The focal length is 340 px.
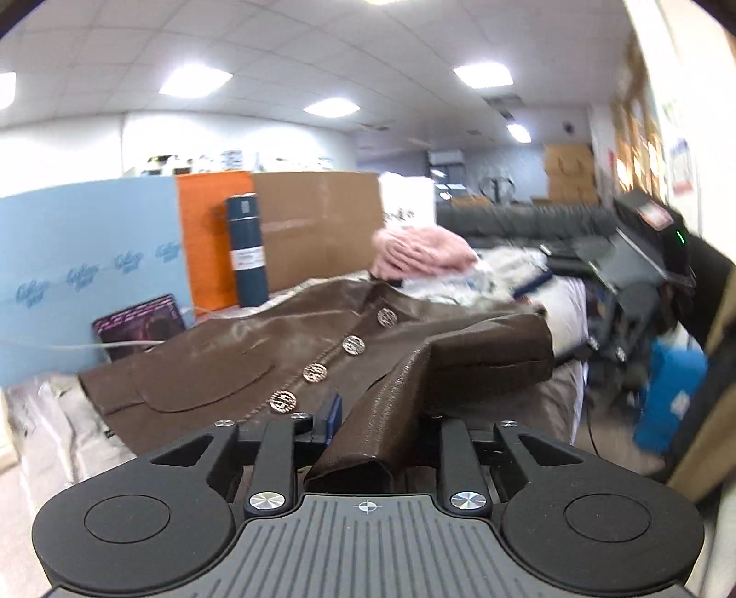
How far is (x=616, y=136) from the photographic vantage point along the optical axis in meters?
3.159

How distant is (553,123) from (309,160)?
4098 mm

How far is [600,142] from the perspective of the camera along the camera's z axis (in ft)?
11.188

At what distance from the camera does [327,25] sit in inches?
81.59

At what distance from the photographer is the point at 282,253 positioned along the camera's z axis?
76.2 centimetres

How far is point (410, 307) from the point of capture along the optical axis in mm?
479

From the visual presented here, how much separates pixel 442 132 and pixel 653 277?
578.6 cm

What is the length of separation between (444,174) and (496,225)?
391.4 cm

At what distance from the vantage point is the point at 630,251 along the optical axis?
24.1cm

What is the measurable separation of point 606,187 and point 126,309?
16.314 ft

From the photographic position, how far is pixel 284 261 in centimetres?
76.7

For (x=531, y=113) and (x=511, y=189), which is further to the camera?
(x=531, y=113)

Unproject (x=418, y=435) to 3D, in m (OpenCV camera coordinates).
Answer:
(0.014, 0.035, 0.098)

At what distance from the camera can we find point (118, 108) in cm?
252.1

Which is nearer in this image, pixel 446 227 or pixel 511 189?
pixel 446 227

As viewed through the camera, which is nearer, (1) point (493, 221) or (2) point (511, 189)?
(1) point (493, 221)

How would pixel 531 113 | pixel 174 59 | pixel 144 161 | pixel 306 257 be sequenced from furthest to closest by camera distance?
pixel 531 113 > pixel 144 161 > pixel 174 59 > pixel 306 257

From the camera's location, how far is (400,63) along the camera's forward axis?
9.632 feet

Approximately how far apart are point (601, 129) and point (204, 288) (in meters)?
5.033

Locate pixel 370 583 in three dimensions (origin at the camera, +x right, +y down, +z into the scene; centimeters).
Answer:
(0.0, 4.0, 4.0)

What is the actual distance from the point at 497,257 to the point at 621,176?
4.108 meters

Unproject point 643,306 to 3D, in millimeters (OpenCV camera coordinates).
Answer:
(216, -8, 209)

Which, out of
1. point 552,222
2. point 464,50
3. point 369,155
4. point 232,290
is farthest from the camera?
point 369,155
